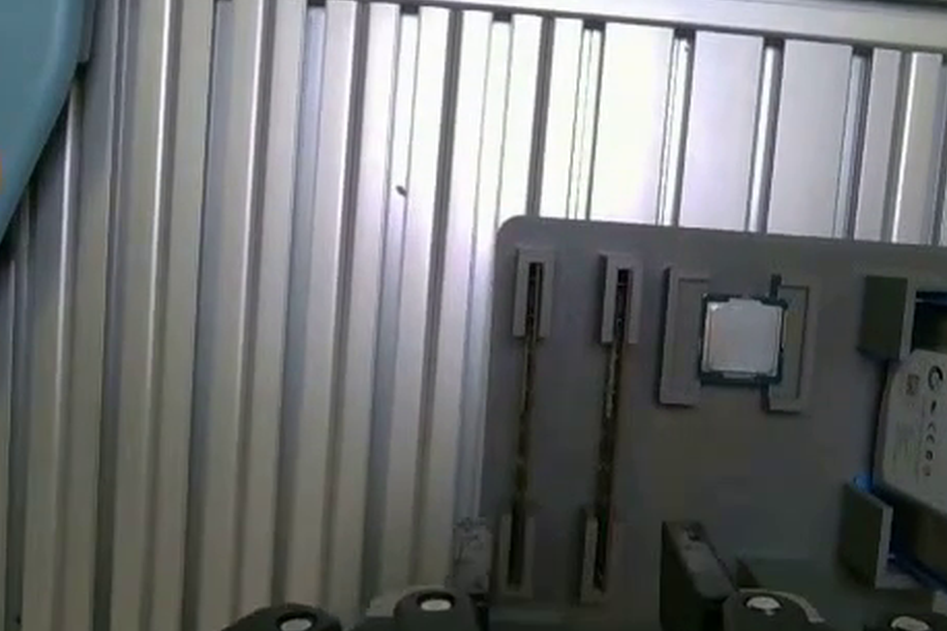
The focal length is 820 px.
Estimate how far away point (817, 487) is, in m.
0.36
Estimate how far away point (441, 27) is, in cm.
34.9
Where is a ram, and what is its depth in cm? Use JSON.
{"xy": [530, 412], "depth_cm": 35.4}
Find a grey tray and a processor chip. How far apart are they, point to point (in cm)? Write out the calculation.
Grey tray: at (766, 499), depth ≈ 36.0 cm
Processor chip: at (745, 336), depth ≈ 34.3 cm
Difference across the image ≈ 7.4 cm
Depth difference = 36.0 - 34.3 = 1.7 cm
Straight-line distance = sqrt(difference across the image^2 + depth difference^2) = sqrt(7.4^2 + 1.7^2) = 7.6 cm
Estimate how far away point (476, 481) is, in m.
0.36
